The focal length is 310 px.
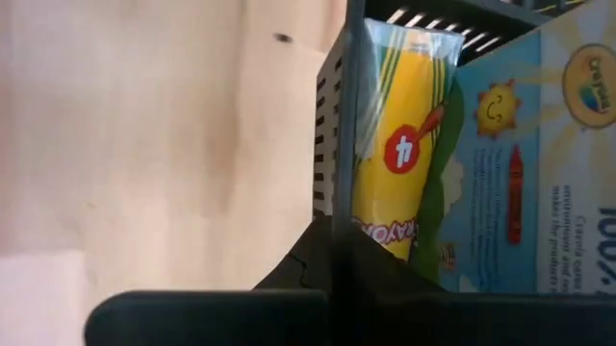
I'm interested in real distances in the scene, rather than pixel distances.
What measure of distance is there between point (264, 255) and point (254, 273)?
0.017 m

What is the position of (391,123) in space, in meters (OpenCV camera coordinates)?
(0.031, -0.019, 0.115)

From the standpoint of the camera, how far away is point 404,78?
0.115 m

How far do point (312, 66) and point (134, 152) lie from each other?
0.502ft

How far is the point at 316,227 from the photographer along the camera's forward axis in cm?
9.5

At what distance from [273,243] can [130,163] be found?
12.8 centimetres

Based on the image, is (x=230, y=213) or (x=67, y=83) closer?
(x=67, y=83)

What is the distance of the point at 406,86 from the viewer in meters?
0.116

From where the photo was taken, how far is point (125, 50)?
0.609ft

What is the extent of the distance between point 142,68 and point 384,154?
16.2cm

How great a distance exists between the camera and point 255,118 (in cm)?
24.1

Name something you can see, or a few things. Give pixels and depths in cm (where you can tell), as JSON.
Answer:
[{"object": "pale blue crayon box", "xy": [516, 164]}, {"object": "yellow-green crayon box", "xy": [399, 153], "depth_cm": 11.9}]

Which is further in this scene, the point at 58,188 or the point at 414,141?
the point at 58,188

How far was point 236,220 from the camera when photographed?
24.4 cm

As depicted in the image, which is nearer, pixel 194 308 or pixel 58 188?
pixel 194 308

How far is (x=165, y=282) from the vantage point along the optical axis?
0.722ft

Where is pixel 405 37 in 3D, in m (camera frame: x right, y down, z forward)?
(0.036, -0.050, 0.113)

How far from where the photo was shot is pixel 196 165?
0.724 ft
